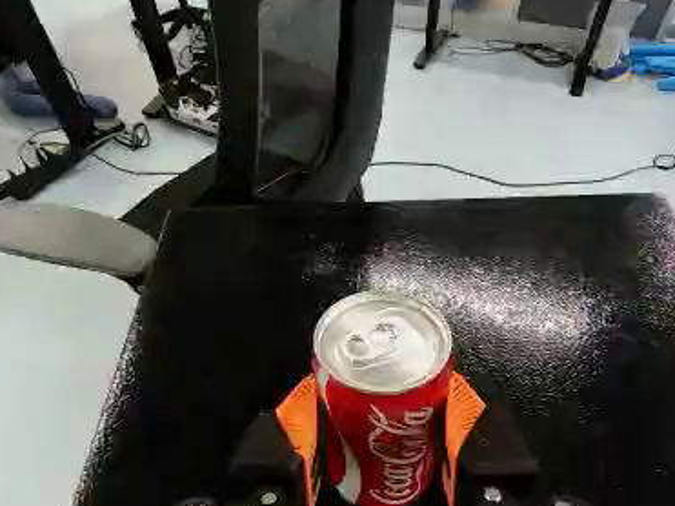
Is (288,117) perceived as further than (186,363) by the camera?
Yes

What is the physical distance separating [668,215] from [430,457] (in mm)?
353

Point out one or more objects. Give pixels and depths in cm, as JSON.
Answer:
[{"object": "red can", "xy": [390, 430], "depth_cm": 16.6}]

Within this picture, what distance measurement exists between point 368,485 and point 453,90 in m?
2.599

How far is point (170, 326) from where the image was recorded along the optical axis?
31.7 cm

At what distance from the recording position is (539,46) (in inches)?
110.24

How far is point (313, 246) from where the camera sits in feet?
1.217

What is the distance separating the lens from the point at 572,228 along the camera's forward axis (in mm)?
375

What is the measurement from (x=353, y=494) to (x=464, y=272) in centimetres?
19.9

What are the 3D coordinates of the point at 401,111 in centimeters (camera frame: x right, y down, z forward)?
(33.4, -70.9, 233.8)

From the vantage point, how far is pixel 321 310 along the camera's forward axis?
1.056 feet

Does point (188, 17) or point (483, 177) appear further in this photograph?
point (188, 17)

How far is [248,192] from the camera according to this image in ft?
1.754

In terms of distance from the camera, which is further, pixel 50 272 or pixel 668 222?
pixel 50 272

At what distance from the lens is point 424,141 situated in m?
2.124

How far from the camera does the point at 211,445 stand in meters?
0.255

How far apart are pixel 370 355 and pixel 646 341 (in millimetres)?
238

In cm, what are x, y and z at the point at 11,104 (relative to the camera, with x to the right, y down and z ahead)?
(-154.4, -69.1, 232.9)
